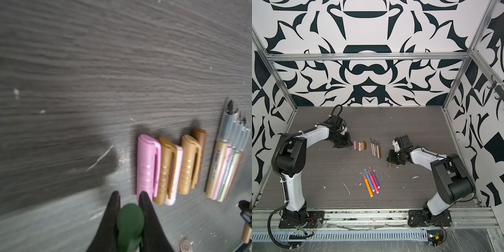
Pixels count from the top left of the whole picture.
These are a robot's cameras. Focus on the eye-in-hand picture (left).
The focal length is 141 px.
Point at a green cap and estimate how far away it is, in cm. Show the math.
Location: (130, 220)
Edge pixels: (116, 227), (143, 227)
Span in pixels = 143 - 116 = 27 px
Actual span ≈ 1.2 cm
Distance = focal length · actual span / span in pixels = 141 · 1.2 / 27 = 6.3 cm
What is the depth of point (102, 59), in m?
0.076
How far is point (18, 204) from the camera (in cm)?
7.8
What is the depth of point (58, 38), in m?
0.064
